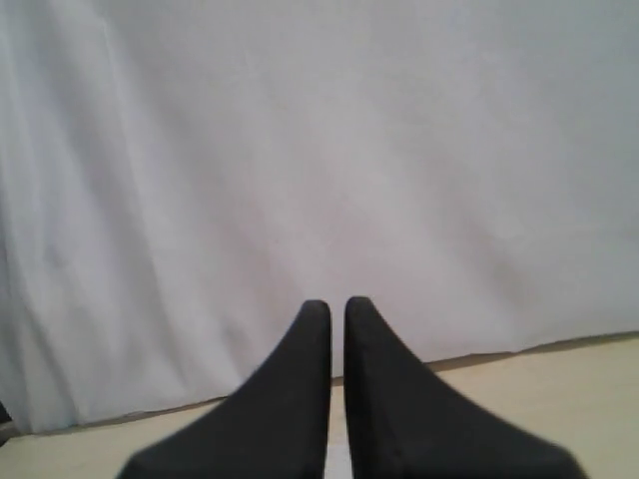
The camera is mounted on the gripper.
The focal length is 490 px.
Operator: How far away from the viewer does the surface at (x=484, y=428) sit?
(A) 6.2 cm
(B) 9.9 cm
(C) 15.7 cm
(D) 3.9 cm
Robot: A
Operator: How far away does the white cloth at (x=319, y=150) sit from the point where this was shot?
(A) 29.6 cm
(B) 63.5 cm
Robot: B
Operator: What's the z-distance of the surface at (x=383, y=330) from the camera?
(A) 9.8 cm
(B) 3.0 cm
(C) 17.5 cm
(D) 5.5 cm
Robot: A
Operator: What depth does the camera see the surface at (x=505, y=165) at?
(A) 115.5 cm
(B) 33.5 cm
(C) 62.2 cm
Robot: C
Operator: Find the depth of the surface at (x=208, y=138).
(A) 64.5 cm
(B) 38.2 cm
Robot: A
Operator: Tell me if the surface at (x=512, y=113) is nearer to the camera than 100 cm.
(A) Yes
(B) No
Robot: A
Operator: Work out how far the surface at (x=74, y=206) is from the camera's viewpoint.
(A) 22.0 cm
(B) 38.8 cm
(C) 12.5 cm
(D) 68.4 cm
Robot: D
